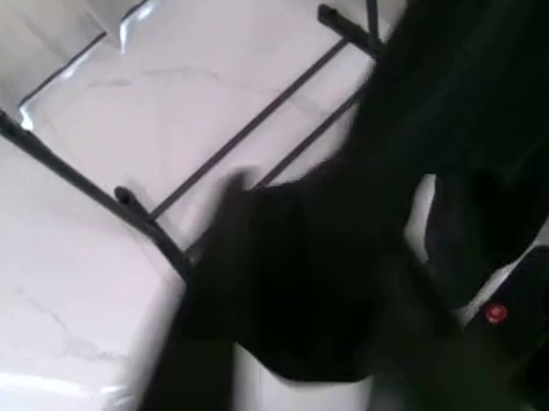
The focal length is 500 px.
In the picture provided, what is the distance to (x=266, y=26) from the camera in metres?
1.390

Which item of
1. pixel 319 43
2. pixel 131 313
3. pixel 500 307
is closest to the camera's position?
pixel 500 307

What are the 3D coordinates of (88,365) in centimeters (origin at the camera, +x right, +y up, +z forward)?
(-41.8, -36.1, 111.3)

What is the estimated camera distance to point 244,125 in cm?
127.6

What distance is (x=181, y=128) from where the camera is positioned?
4.320 ft

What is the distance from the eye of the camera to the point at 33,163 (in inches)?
54.01

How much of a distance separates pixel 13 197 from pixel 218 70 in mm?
666

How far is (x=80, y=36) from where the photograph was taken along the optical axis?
145.6cm

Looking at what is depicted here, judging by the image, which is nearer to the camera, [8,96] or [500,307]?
[500,307]

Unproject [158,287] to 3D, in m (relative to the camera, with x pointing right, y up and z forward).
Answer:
(-0.270, -0.189, 1.153)

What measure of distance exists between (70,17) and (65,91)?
21.2 centimetres

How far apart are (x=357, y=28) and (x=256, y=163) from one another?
0.440 m

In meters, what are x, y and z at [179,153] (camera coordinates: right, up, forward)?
(-0.246, 0.135, 1.286)

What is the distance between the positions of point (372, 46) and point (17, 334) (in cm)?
111.2

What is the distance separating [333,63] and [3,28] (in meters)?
0.879

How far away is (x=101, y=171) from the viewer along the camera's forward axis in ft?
4.320

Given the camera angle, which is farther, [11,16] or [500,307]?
[11,16]

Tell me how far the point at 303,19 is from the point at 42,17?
71.9cm

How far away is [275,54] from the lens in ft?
4.406

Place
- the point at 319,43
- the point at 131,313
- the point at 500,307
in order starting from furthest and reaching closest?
1. the point at 319,43
2. the point at 131,313
3. the point at 500,307

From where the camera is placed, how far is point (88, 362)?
1116 mm

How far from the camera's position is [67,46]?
145.0 cm

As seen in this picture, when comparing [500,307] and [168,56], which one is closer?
[500,307]
